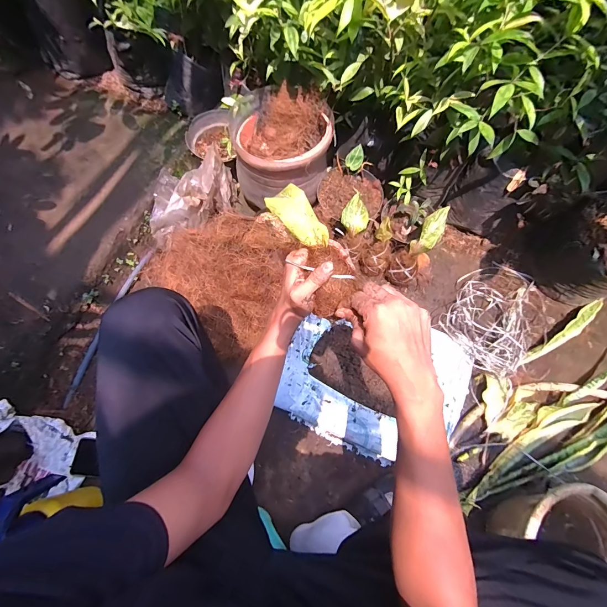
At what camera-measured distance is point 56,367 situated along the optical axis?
0.800 m

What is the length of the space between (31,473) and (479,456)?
3.197ft

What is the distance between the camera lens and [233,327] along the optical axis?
67.8 cm

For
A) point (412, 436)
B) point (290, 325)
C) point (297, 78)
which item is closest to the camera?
point (412, 436)

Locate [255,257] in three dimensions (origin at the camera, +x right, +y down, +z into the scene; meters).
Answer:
(-0.111, -0.105, 0.715)

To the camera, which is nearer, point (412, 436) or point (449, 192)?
point (412, 436)

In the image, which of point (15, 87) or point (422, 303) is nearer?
point (422, 303)

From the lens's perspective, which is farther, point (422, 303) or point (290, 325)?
point (422, 303)

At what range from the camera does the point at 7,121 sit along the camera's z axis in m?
0.924

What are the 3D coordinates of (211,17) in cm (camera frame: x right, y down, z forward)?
(-23.7, -73.6, 80.1)

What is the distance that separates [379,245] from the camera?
30.40 inches

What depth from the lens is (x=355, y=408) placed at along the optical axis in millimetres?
658

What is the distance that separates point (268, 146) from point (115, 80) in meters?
0.674

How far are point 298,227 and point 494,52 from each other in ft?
1.533

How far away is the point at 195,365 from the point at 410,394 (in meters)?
0.266

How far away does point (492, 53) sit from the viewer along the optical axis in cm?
51.1

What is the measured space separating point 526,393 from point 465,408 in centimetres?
15.2

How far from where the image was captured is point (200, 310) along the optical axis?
717mm

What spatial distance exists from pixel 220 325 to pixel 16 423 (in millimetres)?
508

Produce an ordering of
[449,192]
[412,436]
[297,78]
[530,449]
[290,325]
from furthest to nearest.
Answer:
[449,192] > [297,78] > [530,449] > [290,325] > [412,436]

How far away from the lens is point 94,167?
2.986ft

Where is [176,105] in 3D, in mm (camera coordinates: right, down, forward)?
(-395, -614, 962)

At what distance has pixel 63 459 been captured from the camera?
27.30 inches
